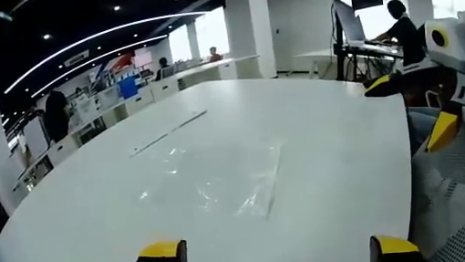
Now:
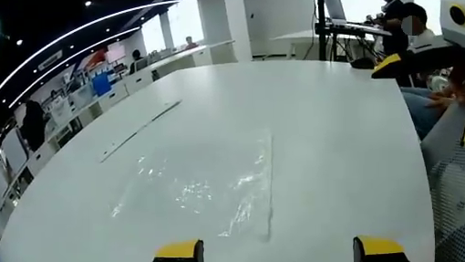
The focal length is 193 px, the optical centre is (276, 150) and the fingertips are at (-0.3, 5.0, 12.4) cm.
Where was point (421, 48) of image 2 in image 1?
[409, 70]
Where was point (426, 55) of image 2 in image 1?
[413, 75]
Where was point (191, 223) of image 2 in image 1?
[207, 214]
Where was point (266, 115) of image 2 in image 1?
[280, 128]
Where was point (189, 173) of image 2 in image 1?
[209, 174]
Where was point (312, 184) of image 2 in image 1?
[310, 187]
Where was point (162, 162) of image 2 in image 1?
[186, 163]
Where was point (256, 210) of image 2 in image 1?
[262, 207]
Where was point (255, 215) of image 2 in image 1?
[260, 211]
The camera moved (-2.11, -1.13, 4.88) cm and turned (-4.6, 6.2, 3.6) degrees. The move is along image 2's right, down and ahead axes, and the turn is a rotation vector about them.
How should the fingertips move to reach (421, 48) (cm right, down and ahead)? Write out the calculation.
Same point in image 1: (409, 70)
Lens distortion: too large to triangulate
Estimated depth ≈ 17.0 cm
Right of the camera ≈ 18.9 cm
Down from the camera ≈ -13.2 cm
From the fingertips = (right, down, depth) - fingertips = (18.9, -13.2, 17.0) - (-0.3, 5.0, 12.4) = (19.2, -18.2, 4.6) cm
Between the fingers? no
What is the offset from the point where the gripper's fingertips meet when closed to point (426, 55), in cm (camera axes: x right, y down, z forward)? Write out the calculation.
Same point in image 1: (413, 75)
Lens distortion: too large to triangulate
Estimated depth ≈ 16.6 cm
Right of the camera ≈ 19.1 cm
Down from the camera ≈ -12.1 cm
From the fingertips = (right, down, depth) - fingertips = (19.1, -12.1, 16.6) - (-0.3, 5.0, 12.4) = (19.4, -17.1, 4.2) cm
Between the fingers? no
